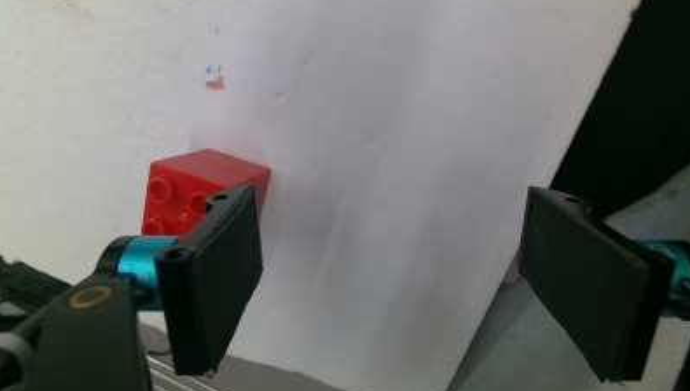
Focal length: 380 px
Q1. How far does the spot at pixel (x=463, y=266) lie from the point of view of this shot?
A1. I'd say 15.7 cm.

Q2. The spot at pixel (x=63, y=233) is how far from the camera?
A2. Somewhere near 19.6 cm.

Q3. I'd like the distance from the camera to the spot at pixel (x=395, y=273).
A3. About 16.4 cm.

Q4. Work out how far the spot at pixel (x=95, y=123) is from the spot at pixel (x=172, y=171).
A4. Close to 7.6 cm.

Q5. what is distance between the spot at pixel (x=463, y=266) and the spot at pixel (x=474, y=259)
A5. That's roughly 0.5 cm.

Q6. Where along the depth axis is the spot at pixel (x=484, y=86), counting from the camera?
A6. The depth is 13.9 cm.

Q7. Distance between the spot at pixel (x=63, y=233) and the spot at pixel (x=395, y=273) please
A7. Straight line: 16.9 cm.

